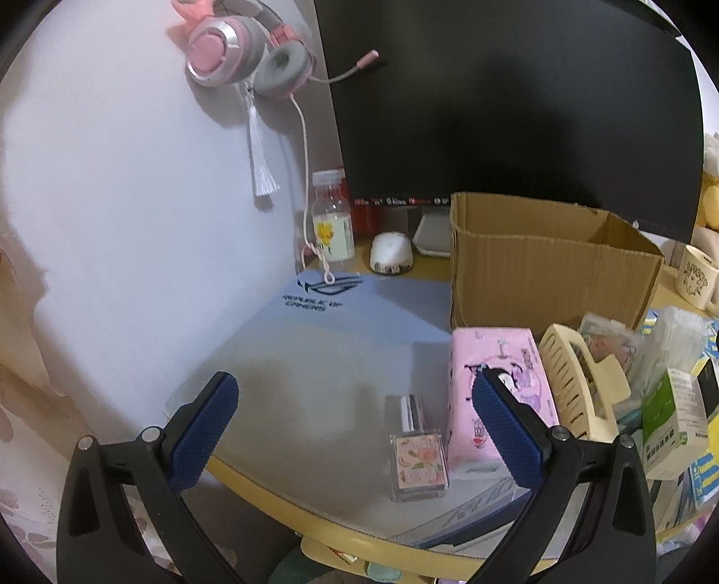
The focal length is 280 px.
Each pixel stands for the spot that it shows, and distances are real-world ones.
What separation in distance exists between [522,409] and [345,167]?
35.8cm

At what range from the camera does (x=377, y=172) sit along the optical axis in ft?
1.13

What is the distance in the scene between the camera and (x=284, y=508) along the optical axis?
134mm

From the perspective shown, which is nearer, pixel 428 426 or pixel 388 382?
pixel 428 426

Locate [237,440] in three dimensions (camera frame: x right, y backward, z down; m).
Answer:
(-0.092, -0.180, 0.113)

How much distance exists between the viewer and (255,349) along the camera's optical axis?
275 millimetres

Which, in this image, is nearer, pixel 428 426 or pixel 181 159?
pixel 428 426

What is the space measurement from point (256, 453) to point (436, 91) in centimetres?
40.5

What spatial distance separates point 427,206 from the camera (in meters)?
0.35

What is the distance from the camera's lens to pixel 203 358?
305 mm

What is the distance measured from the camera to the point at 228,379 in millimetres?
96

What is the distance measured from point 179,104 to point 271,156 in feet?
0.61

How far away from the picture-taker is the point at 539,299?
197mm

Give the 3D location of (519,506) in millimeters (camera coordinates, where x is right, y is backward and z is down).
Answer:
(99, -108, 128)

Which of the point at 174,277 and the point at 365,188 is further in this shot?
the point at 365,188

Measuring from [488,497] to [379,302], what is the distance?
0.785 feet

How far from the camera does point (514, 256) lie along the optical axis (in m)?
0.19
